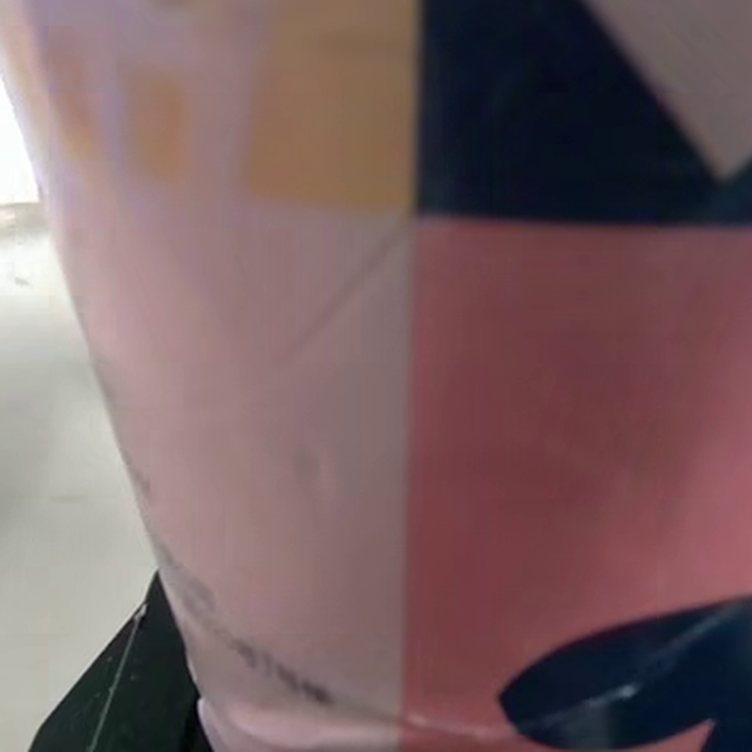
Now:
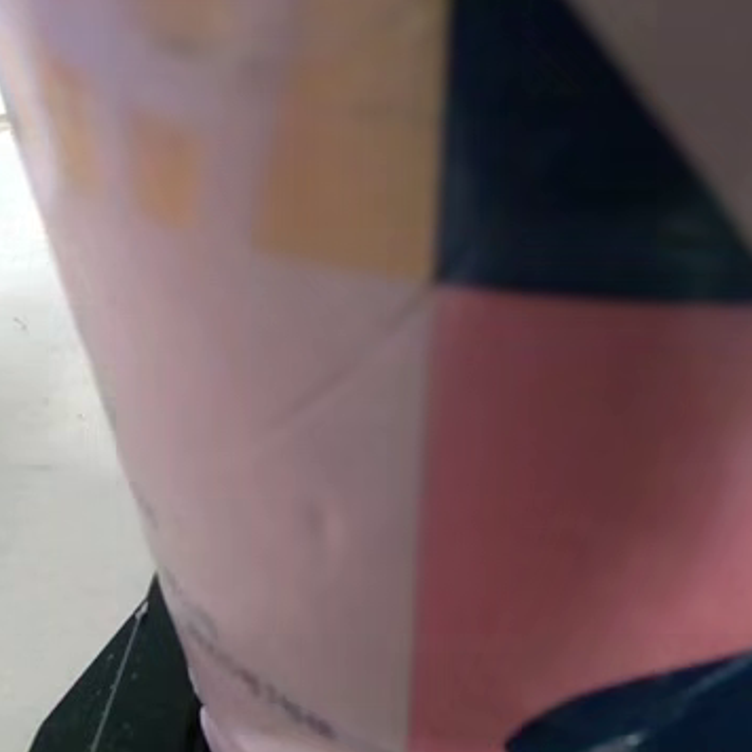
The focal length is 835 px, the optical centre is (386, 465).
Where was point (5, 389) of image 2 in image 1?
[53, 428]
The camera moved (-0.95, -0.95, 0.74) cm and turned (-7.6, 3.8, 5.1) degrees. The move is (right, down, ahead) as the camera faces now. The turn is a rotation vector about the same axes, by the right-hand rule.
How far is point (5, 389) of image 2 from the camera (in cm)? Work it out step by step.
Same point in image 1: (53, 428)
Lens distortion: small
With the camera's turn undone = (53, 428) rotated by (7.6, -3.8, -5.1) degrees = (-25, 347)
Shift in y = 347 - 389 = -42 px
Pixels from centre = 347 - 465 = -118 px
Depth = (focal length × move down - pixels from centre × move ahead) / shift = (835 × (-0.95) - (-118) × 0.74) / (-42) = (-793.25 - (-87.32)) / (-42) = -705.93 / (-42) = 16.8 cm
